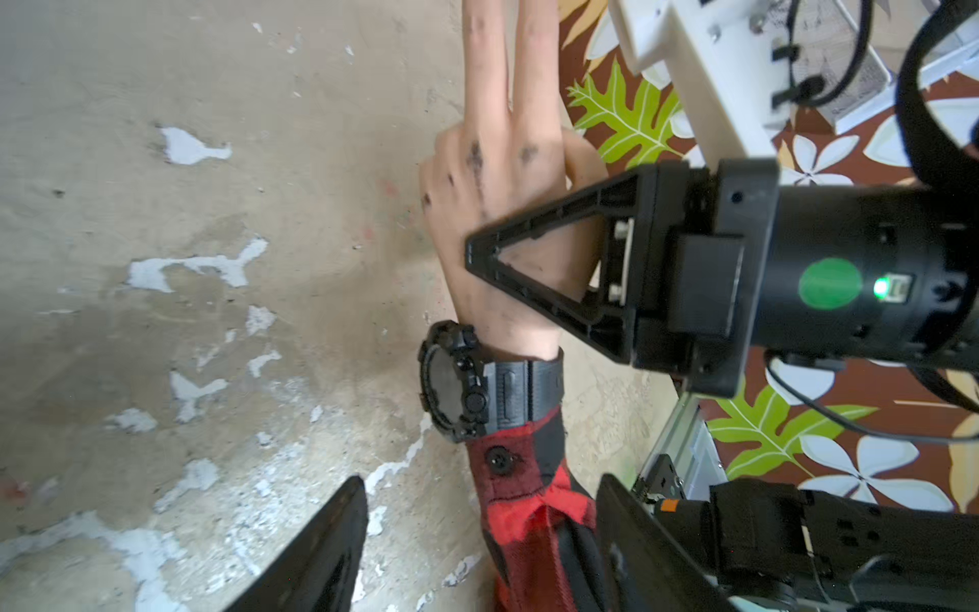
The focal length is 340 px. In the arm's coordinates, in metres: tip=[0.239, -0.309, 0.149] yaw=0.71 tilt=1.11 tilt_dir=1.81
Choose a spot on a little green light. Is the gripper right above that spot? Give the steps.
Little green light: at (879, 286)
Going straight down, the gripper lands at: (314, 489)
Offset right in the image ~ 0.074 m
Offset up in the image ~ 0.050 m
Image right, in the arm's axes = (cos(yaw), sin(yaw)) = (cos(0.71), sin(0.71)) = (0.758, 0.652)
Image up, in the arm's axes = (-sin(yaw), cos(yaw)) = (-0.652, 0.758)
Move = offset right * image right + offset up * image up = 0.074 * (0.758, 0.652) + 0.050 * (-0.652, 0.758) = (0.023, 0.086) m
New position = tip + move = (0.239, -0.309) + (0.023, 0.086) = (0.262, -0.223) m
Length of the move = sqrt(0.023**2 + 0.086**2) = 0.089 m
Lined up (within 0.02 m)? 0.089 >= 0.02, so no
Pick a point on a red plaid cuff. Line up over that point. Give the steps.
Red plaid cuff: at (520, 477)
Going straight down, the gripper lands at: (314, 489)
Offset right in the image ~ 0.068 m
Offset up in the image ~ 0.005 m
Image right, in the arm's axes = (cos(yaw), sin(yaw)) = (cos(0.71), sin(0.71)) = (0.758, 0.652)
Image up, in the arm's axes = (-sin(yaw), cos(yaw)) = (-0.652, 0.758)
Move = offset right * image right + offset up * image up = 0.068 * (0.758, 0.652) + 0.005 * (-0.652, 0.758) = (0.048, 0.048) m
New position = tip + move = (0.239, -0.309) + (0.048, 0.048) = (0.287, -0.261) m
Length of the move = sqrt(0.048**2 + 0.048**2) = 0.068 m
Already lined up (within 0.02 m)? 0.068 >= 0.02, so no
